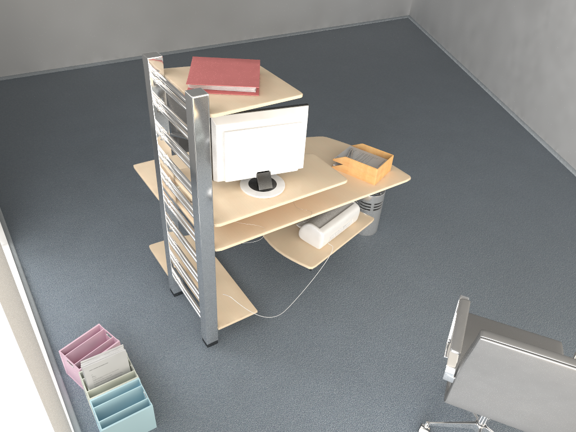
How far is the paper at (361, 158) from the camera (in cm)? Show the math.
Endpoints: (335, 157), (387, 159)
Real size ≈ 33.1 cm
Size in pixels = √((387 - 335)² + (159 - 157)²) = 52 px
Focal length ≈ 500 px
Distance = focal length × real size / size in pixels = 500 × 33.1 / 52 = 318.3 cm
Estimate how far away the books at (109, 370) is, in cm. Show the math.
Endpoints: (84, 376), (128, 358)
Real size ≈ 24.3 cm
Size in pixels = √((128 - 84)² + (376 - 358)²) = 48 px
Distance = focal length × real size / size in pixels = 500 × 24.3 / 48 = 253.1 cm
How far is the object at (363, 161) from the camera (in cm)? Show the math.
Endpoints: (339, 153), (388, 172)
Real size ≈ 33.2 cm
Size in pixels = √((388 - 339)² + (172 - 153)²) = 53 px
Distance = focal length × real size / size in pixels = 500 × 33.2 / 53 = 313.2 cm
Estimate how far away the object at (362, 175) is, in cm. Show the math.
Endpoints: (333, 167), (390, 168)
Real size ≈ 36.8 cm
Size in pixels = √((390 - 333)² + (168 - 167)²) = 57 px
Distance = focal length × real size / size in pixels = 500 × 36.8 / 57 = 322.8 cm
